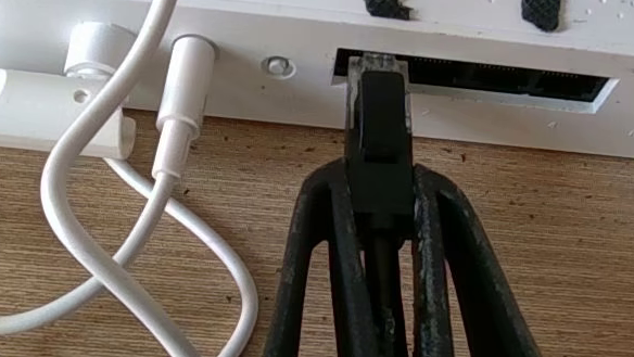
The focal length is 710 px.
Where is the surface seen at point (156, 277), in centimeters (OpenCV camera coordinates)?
(-3.1, 2.0, 13.8)

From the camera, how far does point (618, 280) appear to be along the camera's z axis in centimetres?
14.3

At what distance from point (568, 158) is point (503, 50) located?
3.8 cm

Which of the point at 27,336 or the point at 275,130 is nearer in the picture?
the point at 27,336

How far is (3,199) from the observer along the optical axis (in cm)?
14.3

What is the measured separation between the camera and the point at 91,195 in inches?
5.78

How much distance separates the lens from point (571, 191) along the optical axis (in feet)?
0.506

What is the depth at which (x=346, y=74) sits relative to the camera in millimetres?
144

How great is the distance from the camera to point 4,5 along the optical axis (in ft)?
0.436

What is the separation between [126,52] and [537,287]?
0.305 ft

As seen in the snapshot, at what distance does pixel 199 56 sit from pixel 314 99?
27 mm

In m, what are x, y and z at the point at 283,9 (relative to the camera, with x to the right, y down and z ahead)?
(-0.006, -0.031, 0.132)

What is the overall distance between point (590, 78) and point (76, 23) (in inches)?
4.01

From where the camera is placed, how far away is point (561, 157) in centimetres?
15.9

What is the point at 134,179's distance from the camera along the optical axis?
147 millimetres

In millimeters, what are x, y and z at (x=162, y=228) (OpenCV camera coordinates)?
(-31, 10, 143)

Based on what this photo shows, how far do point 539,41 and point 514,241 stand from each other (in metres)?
0.041

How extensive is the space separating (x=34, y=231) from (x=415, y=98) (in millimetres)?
82

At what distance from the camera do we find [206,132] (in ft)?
0.516
